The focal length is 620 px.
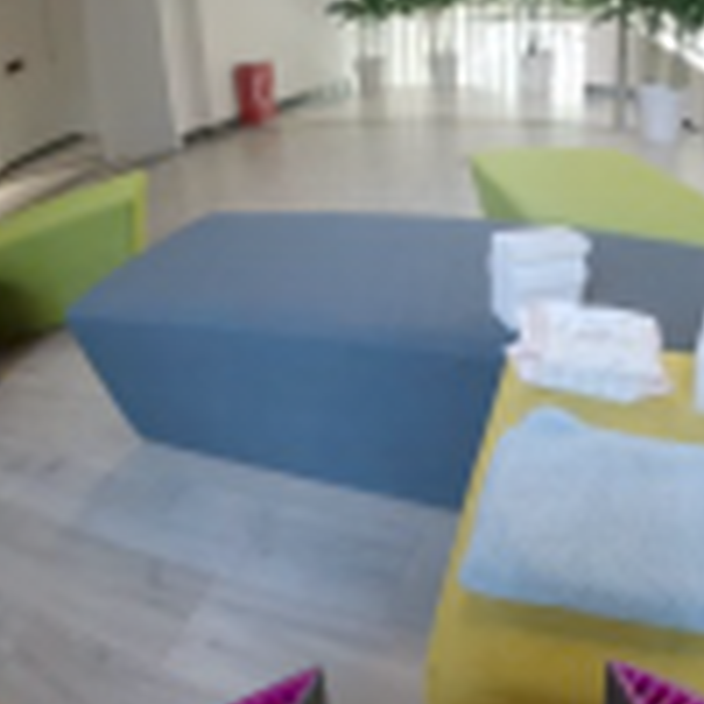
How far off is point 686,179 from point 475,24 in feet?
12.512

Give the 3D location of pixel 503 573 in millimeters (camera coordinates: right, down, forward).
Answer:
(97, 145, 377)

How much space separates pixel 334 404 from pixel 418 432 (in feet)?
0.449

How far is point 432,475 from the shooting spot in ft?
3.155

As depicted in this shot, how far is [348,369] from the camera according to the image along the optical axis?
87.2cm

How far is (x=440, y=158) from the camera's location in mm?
3524

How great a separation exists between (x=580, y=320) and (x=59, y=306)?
5.974 feet

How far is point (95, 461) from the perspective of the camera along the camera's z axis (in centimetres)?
127.8

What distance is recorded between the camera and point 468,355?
0.768 m

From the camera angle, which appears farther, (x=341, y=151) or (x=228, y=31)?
(x=228, y=31)

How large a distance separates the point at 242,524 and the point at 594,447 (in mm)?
751

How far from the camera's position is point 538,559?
0.377 meters

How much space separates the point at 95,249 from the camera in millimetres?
1861

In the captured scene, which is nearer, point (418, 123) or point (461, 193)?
point (461, 193)

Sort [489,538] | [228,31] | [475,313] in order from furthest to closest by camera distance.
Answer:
[228,31] → [475,313] → [489,538]

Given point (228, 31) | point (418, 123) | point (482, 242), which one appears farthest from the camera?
point (228, 31)

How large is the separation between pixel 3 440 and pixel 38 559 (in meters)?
0.514

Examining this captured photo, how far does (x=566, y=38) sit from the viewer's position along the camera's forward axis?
5363 millimetres

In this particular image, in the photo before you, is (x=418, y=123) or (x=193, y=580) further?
(x=418, y=123)

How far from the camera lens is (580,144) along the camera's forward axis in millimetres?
3682

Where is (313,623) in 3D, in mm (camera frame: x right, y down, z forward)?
(-68, 398, 855)

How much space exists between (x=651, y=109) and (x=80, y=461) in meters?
3.850

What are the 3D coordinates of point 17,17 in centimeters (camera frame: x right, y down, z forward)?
(-464.1, -457.6, 624.8)
